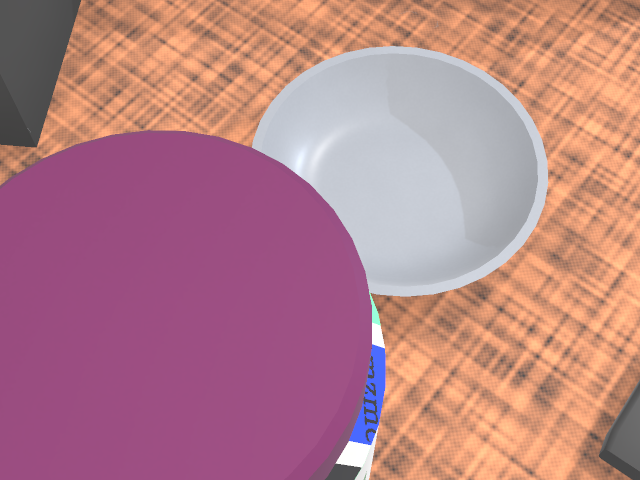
more distant: the bowl at pixel x=413, y=163 or the surface at x=247, y=351: the bowl at pixel x=413, y=163
camera range to the surface at x=301, y=327: 0.135m
the surface at x=400, y=222 depth value: 0.273m
distance from the bowl at pixel x=413, y=163 to the surface at x=43, y=469: 0.181m
